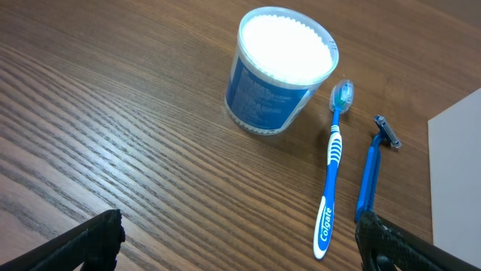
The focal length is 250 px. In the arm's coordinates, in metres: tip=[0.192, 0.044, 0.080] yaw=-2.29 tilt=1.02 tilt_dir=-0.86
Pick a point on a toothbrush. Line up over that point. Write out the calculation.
Toothbrush: at (343, 90)
Spot straight below the gripper: (210, 250)
Error right in the picture: about 0.130 m
Error up in the picture: about 0.160 m
Picture right, in the arm's axes = (cos(yaw), sin(yaw)) = (cos(-2.29), sin(-2.29)) = (-0.659, -0.752)
Picture up, in the arm's axes = (-sin(yaw), cos(yaw)) = (0.752, -0.659)
Move = error right * picture right + error up * picture up = 0.130 * (-0.659, -0.752) + 0.160 * (0.752, -0.659) = (0.035, -0.203) m
Target = tip + move = (0.192, 0.044) + (0.035, -0.203) = (0.227, -0.159) m
Distance to move = sqrt(0.035^2 + (-0.203)^2) = 0.206 m
Lined up before moving (within 0.02 m)? 0.206 >= 0.02, so no
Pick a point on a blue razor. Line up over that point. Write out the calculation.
Blue razor: at (386, 134)
Spot straight below the gripper: (210, 250)
Error right in the picture: about 0.176 m
Error up in the picture: about 0.116 m
Picture right, in the arm's axes = (cos(yaw), sin(yaw)) = (cos(-2.29), sin(-2.29)) = (-0.659, -0.752)
Picture up, in the arm's axes = (-sin(yaw), cos(yaw)) = (0.752, -0.659)
Move = error right * picture right + error up * picture up = 0.176 * (-0.659, -0.752) + 0.116 * (0.752, -0.659) = (-0.029, -0.209) m
Target = tip + move = (0.192, 0.044) + (-0.029, -0.209) = (0.163, -0.165) m
Distance to move = sqrt((-0.029)^2 + (-0.209)^2) = 0.211 m
Lined up before moving (within 0.02 m)? 0.211 >= 0.02, so no
